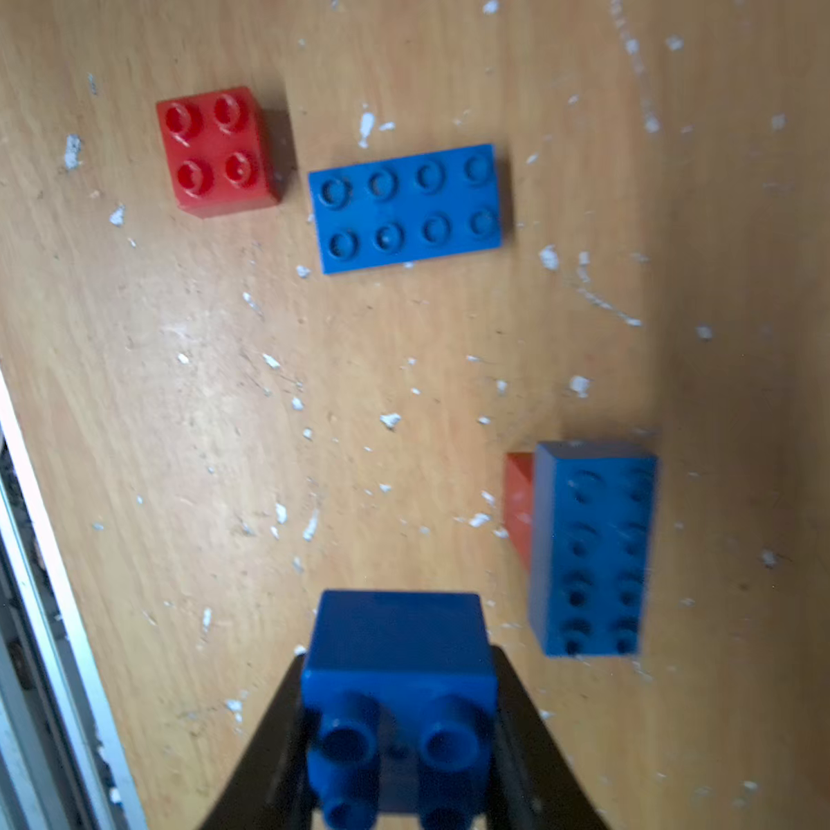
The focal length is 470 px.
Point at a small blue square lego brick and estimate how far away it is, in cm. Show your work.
Location: (399, 684)
Endpoints: (306, 710), (495, 710)
Span in the image = 495 - 306 = 189 px
Physical span: about 3.1 cm
Depth = focal length * physical span / span in the image = 470 * 3.1 / 189 = 7.7 cm
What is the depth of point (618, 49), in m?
0.165
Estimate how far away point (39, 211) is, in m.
0.177
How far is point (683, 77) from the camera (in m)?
0.167
